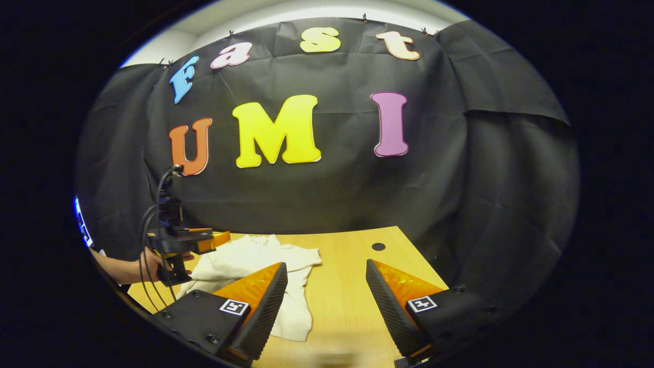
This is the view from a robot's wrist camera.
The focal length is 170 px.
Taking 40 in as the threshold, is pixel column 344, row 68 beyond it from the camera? nope
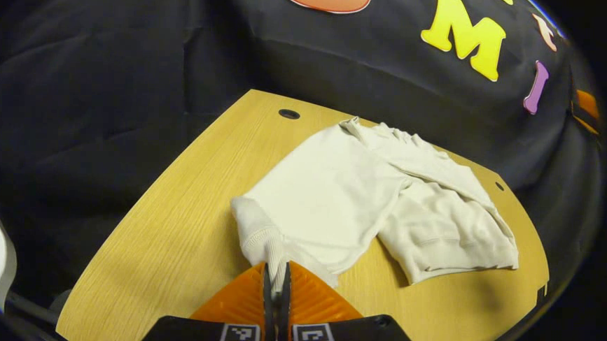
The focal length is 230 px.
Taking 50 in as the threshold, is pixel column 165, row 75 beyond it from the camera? nope
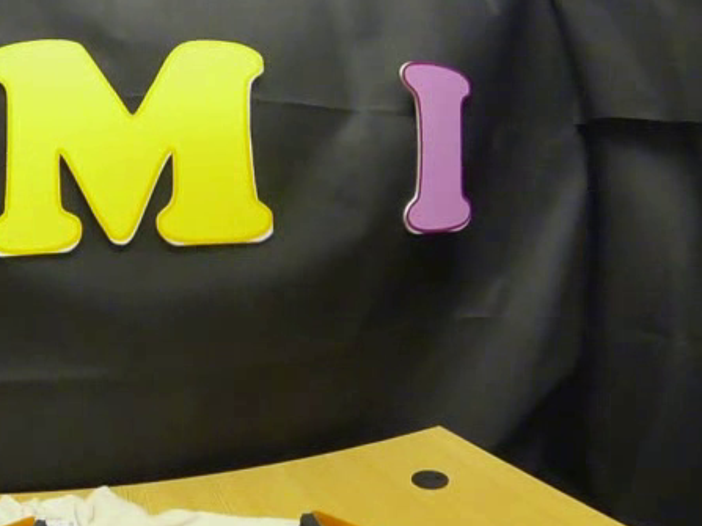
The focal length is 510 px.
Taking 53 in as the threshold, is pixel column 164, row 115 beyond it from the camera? nope
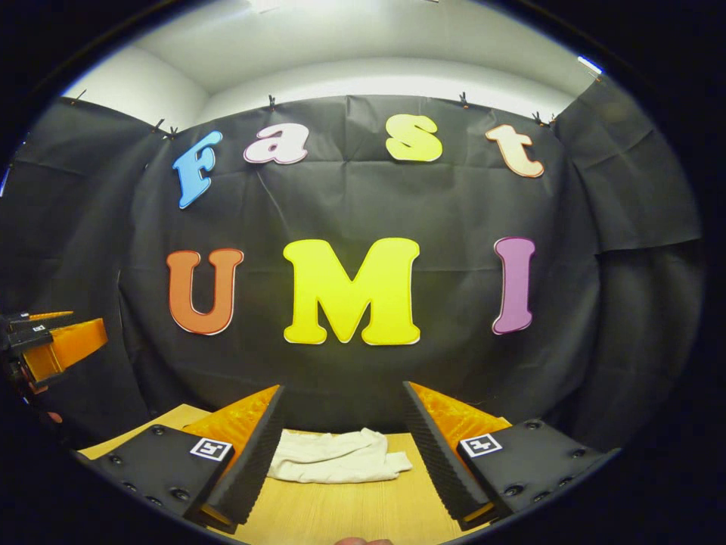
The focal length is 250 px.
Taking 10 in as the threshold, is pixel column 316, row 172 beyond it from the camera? yep
